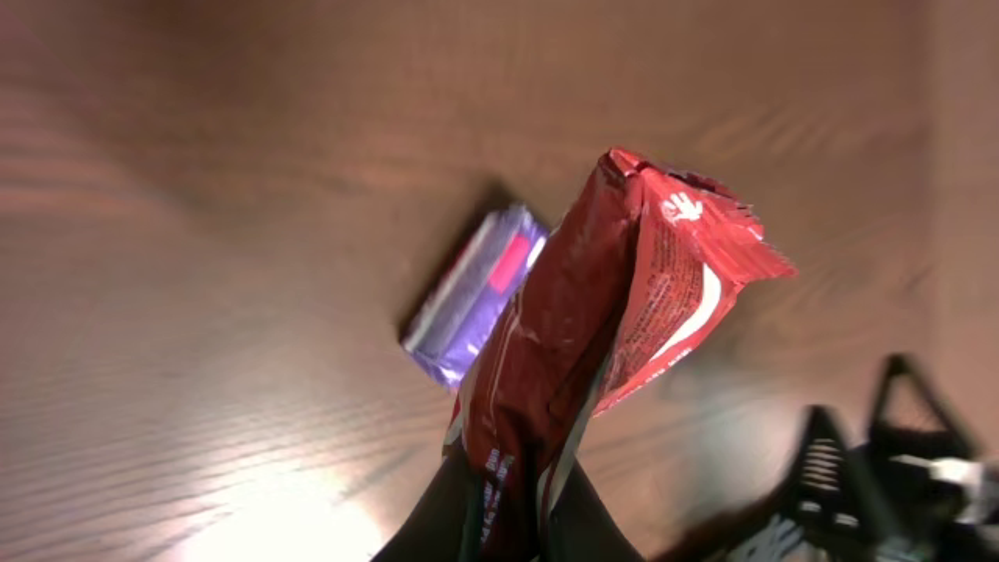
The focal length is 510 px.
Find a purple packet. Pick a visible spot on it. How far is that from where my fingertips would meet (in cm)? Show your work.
Where the fingertips would meet: at (498, 461), depth ≈ 9.5 cm
Purple packet: at (453, 325), depth ≈ 31.2 cm
Ahead = object depth − fingertip depth = 31.2 − 9.5 = 21.7 cm
Right of the fingertips ≈ -3.0 cm
Down from the fingertips ≈ -0.7 cm
Distance = √(ahead² + right² + down²) = √(21.7² + (-3.0)² + (-0.7)²) = 21.9 cm
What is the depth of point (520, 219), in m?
0.33
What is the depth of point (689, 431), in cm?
49.9
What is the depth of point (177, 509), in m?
0.29
